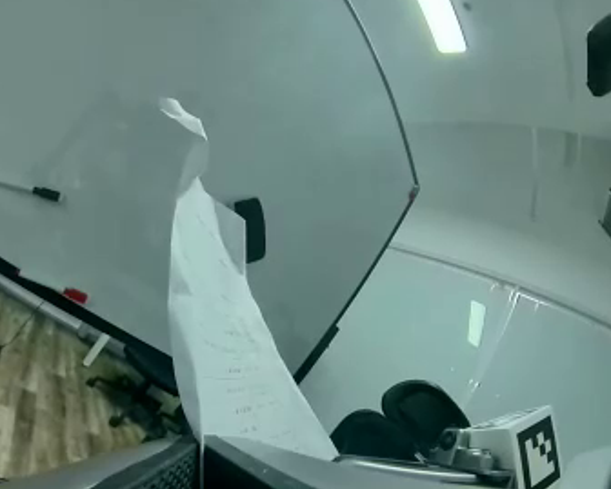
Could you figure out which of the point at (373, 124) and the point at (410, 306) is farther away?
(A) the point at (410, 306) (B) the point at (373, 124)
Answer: (A) the point at (410, 306)
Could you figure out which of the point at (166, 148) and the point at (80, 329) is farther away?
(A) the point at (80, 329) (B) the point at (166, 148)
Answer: (A) the point at (80, 329)
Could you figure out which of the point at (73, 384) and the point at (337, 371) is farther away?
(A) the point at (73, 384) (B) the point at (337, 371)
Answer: (B) the point at (337, 371)
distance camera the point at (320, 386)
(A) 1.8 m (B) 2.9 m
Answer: (A) 1.8 m
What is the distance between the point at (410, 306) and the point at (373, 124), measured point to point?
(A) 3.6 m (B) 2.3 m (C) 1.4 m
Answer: (C) 1.4 m
